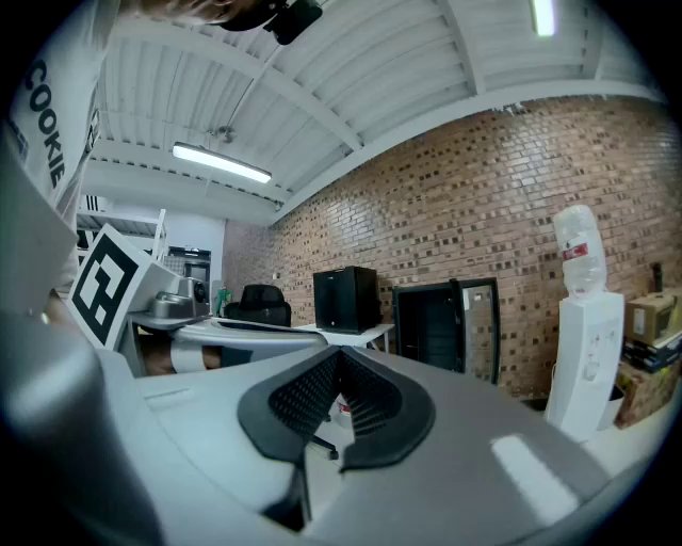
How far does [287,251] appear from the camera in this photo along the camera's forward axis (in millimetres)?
2541

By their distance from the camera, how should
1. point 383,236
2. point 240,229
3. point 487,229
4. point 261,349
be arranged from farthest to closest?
point 240,229 > point 383,236 > point 487,229 > point 261,349

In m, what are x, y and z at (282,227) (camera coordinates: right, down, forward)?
(-1.055, -0.739, 2.726)

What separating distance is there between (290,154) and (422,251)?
6.942 ft

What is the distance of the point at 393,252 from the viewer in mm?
1342

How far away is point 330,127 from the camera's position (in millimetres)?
1399

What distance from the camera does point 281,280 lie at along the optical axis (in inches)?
101.91

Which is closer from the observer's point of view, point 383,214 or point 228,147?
point 383,214

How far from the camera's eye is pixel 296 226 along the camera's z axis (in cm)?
241.1

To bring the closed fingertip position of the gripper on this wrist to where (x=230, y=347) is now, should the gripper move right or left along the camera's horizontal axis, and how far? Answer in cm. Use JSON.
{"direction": "left", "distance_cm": 6.6}

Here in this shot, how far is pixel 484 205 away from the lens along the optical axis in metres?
0.875

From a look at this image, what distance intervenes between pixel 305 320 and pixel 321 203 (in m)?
1.588

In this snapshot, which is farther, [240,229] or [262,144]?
[240,229]

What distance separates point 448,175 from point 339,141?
1.451 m

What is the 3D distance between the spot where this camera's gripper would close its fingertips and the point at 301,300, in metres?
2.181

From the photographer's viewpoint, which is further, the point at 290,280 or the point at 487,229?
the point at 290,280

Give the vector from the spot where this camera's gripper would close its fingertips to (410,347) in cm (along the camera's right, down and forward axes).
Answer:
(47.6, 48.0, 88.0)

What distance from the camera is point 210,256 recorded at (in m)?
4.401

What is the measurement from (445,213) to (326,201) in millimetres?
1428

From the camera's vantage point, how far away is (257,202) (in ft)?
9.224

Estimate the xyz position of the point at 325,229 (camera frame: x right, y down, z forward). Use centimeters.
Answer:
(-20.5, -48.6, 194.9)

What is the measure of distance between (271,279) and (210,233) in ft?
12.318

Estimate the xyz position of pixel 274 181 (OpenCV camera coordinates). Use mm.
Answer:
(-1174, -1514, 2472)

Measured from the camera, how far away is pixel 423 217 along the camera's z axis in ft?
3.881

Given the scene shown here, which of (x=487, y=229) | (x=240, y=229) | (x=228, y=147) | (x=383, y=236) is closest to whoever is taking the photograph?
(x=487, y=229)

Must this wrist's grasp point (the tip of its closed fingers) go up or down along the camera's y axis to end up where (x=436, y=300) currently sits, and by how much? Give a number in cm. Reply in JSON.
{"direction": "down", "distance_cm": 16.4}

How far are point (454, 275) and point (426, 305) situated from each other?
0.292 meters
